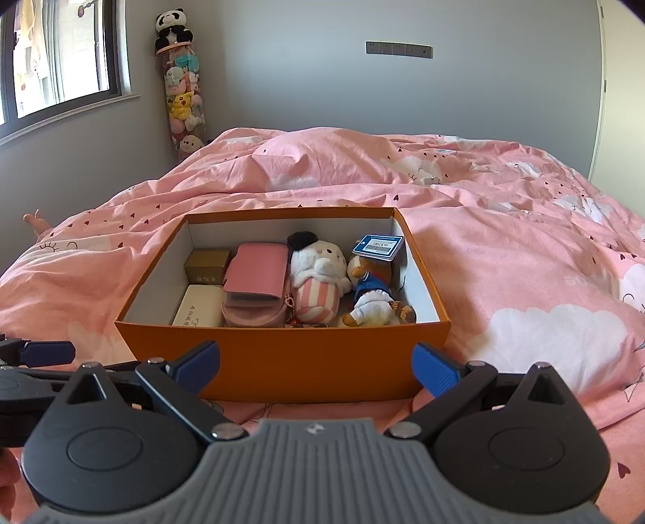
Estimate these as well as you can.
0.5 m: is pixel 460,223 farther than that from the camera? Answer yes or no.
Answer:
no
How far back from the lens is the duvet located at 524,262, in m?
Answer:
0.281 m
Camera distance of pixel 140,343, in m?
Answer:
0.237 m
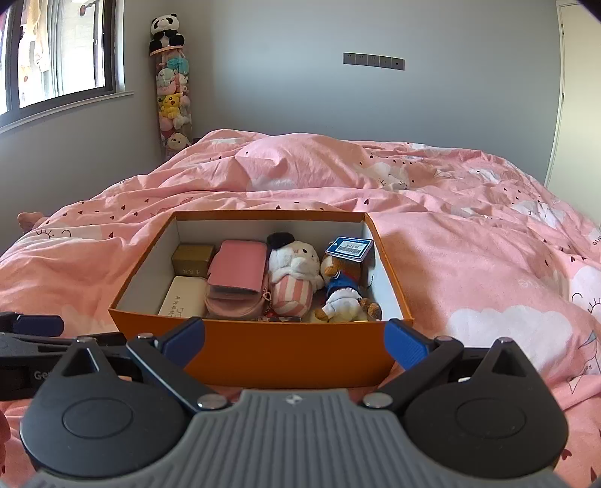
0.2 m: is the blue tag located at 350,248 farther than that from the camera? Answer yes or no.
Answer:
yes
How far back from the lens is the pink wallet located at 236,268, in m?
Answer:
0.378 m
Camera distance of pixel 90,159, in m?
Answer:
1.294 m
